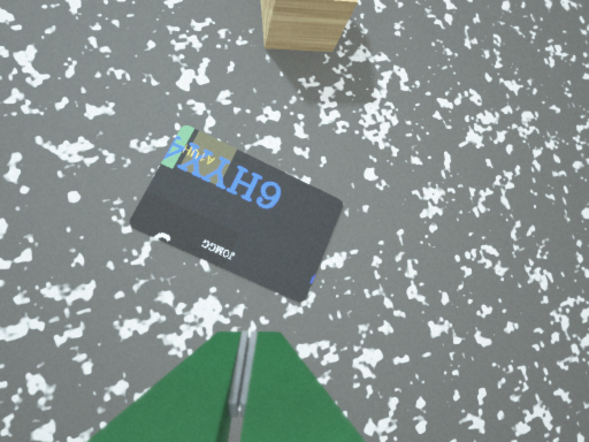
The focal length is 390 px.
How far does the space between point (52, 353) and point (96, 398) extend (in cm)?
2.5

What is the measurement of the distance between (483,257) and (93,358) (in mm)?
190

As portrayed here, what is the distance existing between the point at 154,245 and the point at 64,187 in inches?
1.79

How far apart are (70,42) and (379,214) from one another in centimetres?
16.7

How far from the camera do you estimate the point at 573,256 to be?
0.216 meters

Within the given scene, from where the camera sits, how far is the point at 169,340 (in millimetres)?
165

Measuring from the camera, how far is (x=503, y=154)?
0.718ft

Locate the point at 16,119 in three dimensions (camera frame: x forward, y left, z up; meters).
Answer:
(0.169, 0.120, 0.044)

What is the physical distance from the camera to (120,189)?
0.172 metres

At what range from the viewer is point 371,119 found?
0.205 metres

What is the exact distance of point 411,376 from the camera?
18.4 cm

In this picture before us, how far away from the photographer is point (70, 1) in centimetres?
18.3

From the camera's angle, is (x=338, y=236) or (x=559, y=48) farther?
(x=559, y=48)

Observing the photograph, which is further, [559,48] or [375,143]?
[559,48]

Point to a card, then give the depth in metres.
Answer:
[238, 213], 0.180 metres

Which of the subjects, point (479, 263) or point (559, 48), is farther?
point (559, 48)

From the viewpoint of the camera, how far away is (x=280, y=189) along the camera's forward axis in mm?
187

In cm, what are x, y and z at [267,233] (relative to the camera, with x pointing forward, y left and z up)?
(18.2, 1.3, -0.6)
